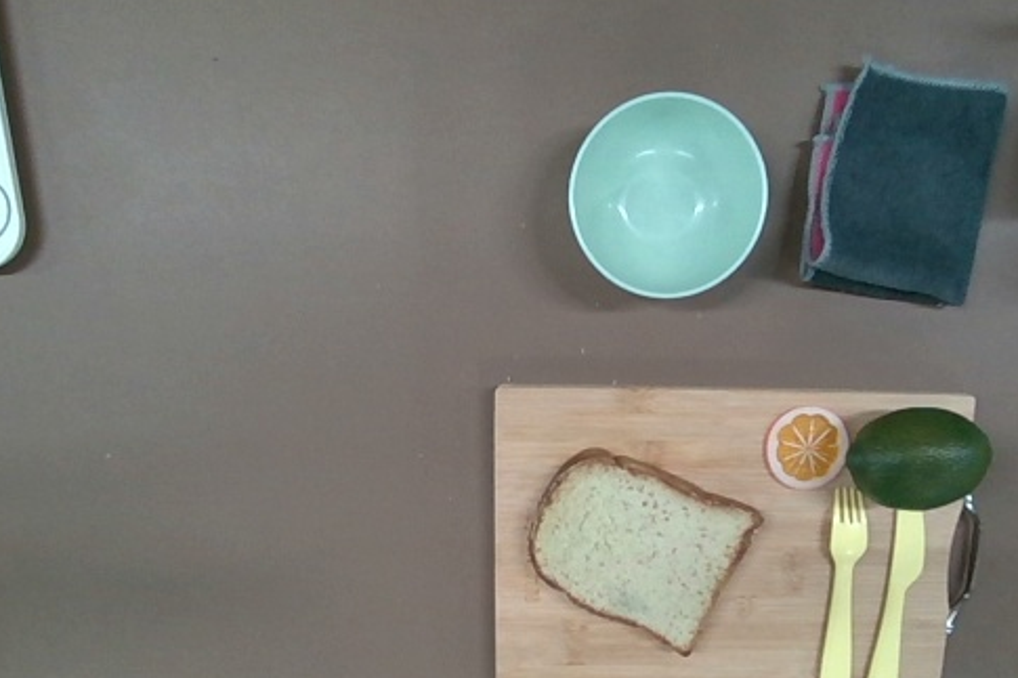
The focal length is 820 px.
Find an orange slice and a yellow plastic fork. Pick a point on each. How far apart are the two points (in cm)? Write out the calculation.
Orange slice: at (804, 441), depth ≈ 55.5 cm
Yellow plastic fork: at (846, 511), depth ≈ 56.1 cm
Difference in the image plane ≈ 5.7 cm
Depth difference = 56.1 - 55.5 = 0.6 cm
Distance = sqrt(difference in the image plane^2 + depth difference^2) = sqrt(5.7^2 + 0.6^2) = 5.7 cm
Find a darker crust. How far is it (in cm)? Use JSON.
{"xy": [595, 456], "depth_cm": 55.1}
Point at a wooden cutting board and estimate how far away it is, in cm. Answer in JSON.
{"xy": [563, 655], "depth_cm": 59.6}
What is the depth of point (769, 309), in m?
0.55
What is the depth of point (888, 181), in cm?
51.6
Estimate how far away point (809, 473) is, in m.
0.56
